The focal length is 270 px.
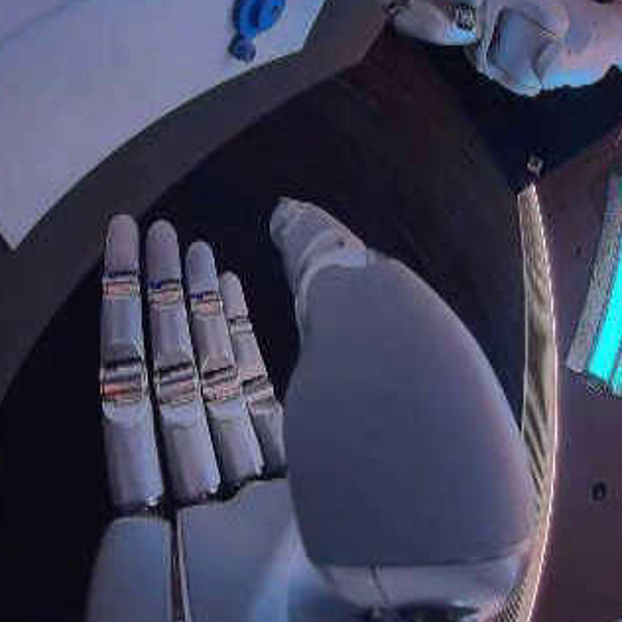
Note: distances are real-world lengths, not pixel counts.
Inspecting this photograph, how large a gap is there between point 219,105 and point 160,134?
9.2 cm

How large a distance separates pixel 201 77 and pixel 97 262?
0.193 meters

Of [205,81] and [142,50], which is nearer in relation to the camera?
[142,50]

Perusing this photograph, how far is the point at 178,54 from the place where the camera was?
0.522 feet

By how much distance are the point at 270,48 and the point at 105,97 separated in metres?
0.215

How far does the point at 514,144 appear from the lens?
188.2cm

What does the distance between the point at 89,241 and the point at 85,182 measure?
0.068 meters

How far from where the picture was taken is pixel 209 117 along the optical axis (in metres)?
0.279

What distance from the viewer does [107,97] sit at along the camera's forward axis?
12.7 centimetres

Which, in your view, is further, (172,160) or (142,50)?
(172,160)

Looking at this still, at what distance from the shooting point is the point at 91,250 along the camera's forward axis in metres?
0.225

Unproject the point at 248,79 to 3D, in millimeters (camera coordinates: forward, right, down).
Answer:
(292, -80, -239)

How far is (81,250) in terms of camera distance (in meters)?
0.207

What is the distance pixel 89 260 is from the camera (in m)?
0.230

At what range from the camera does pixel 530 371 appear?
4.224 ft

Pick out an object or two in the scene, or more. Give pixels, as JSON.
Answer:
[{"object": "board", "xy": [103, 67]}]

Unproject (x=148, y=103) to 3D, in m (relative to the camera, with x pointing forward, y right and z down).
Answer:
(0.170, -0.131, -0.136)

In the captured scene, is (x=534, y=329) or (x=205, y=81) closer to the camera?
(x=205, y=81)
